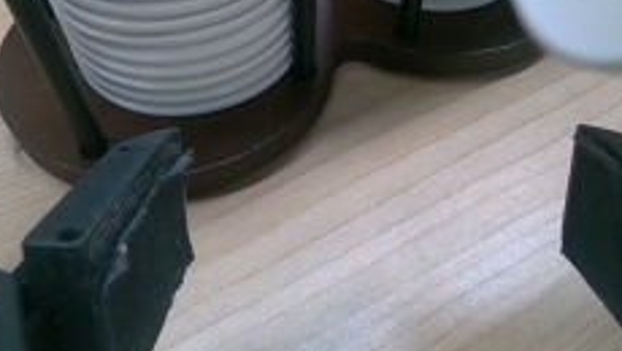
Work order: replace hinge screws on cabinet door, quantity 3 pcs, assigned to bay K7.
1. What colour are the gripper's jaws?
Black or very dark grey
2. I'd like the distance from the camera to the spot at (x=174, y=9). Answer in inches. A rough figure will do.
5
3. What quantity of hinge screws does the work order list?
3 pcs
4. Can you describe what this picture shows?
Two dark gripper jaws reach over a light wood-grain surface, with a dark brown holder containing a stack of white, ridged items behind them.
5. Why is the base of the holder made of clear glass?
The base isn't clear glass; it is dark brown and looks like wood.
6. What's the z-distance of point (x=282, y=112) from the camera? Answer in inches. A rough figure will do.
7
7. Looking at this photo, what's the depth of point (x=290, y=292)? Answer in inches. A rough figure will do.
6
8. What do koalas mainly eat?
Eucalyptus leaves
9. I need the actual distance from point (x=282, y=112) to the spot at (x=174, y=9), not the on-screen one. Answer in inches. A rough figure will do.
2
